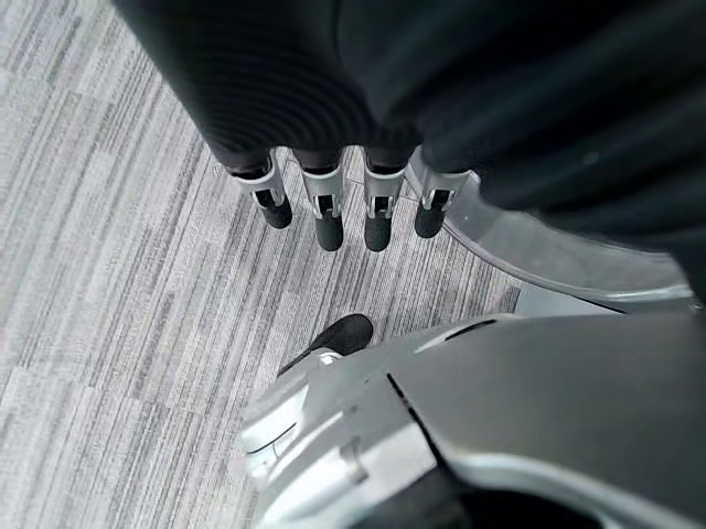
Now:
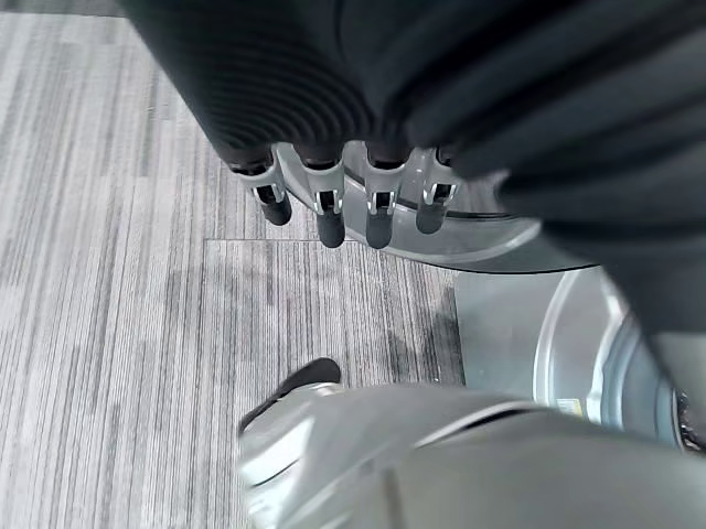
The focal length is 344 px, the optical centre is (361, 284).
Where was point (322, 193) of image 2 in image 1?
on the gripper
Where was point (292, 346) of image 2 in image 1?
[339, 294]
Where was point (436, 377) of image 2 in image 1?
hidden
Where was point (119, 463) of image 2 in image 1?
[159, 344]
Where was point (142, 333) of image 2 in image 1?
[207, 235]
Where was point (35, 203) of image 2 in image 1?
[139, 75]
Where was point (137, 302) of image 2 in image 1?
[209, 204]
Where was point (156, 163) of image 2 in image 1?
hidden
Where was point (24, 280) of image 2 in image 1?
[114, 150]
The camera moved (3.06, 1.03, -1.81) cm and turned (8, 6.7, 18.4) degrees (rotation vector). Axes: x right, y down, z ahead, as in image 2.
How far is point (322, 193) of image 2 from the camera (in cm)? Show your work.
In image 1: it moves with the camera, so can't triangulate
Estimated depth ≈ 13.2 cm
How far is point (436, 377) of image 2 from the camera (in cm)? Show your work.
In image 1: hidden, so can't triangulate
Estimated depth ≈ 58.0 cm
